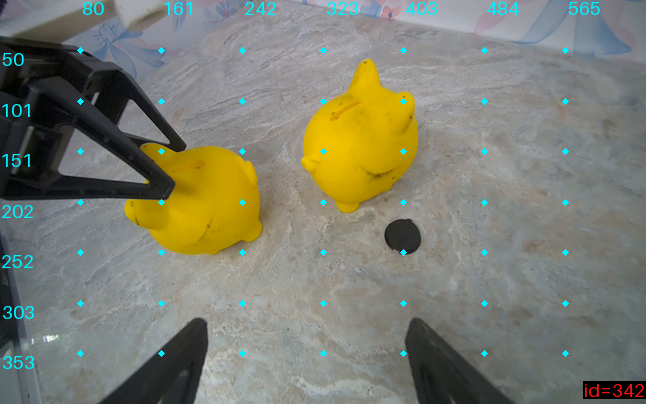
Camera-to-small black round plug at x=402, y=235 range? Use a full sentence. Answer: The estimated depth of the small black round plug at x=402, y=235 from the camera is 238 millimetres.
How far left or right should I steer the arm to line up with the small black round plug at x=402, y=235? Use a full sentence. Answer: To be in line with the small black round plug at x=402, y=235, the fingertips should slide 97 millimetres to the right.
